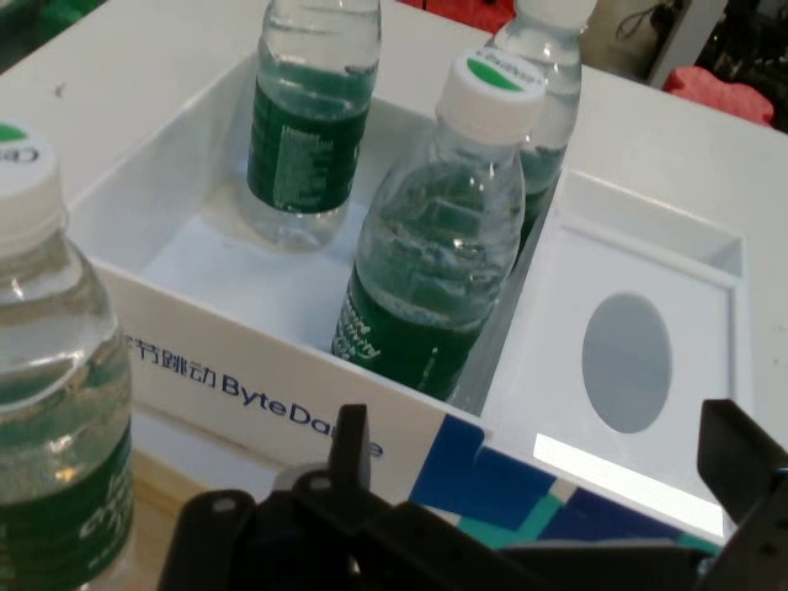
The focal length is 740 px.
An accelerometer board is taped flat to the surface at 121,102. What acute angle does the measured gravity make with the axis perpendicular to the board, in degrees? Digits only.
0
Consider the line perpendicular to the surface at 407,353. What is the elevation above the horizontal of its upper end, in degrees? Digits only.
3
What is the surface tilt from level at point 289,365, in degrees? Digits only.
89
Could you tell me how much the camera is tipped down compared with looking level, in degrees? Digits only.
44
